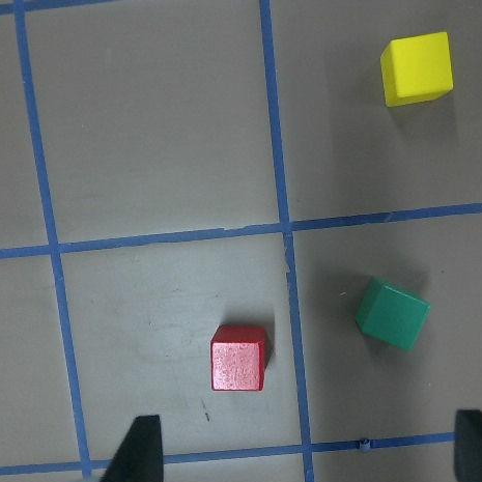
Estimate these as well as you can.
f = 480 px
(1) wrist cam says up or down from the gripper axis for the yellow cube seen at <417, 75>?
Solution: up
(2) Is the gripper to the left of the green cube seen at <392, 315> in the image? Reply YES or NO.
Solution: YES
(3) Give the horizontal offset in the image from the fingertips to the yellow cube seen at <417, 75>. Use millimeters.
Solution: right by 116mm
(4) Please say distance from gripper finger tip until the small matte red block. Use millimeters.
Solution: 293mm
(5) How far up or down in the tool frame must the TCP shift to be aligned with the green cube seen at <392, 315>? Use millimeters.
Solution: down by 34mm
